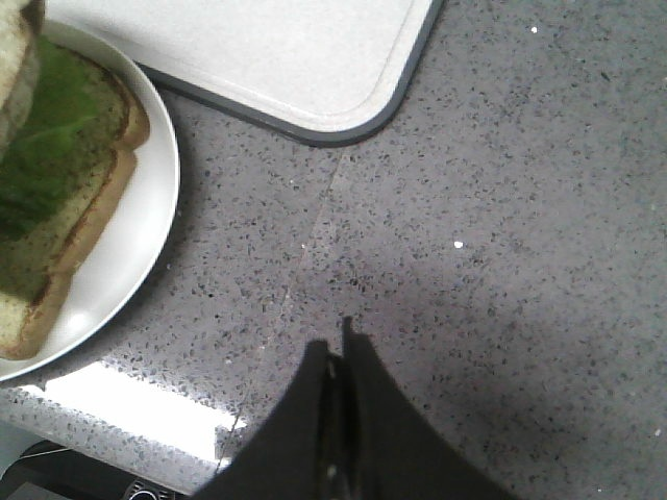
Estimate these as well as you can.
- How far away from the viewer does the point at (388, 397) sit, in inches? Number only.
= 3.4
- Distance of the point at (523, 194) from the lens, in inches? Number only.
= 10.7
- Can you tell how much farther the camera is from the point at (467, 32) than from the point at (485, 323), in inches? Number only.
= 1.8
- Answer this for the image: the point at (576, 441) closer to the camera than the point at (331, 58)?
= yes
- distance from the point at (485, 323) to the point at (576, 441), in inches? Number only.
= 2.6
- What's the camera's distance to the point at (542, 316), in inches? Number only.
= 10.0
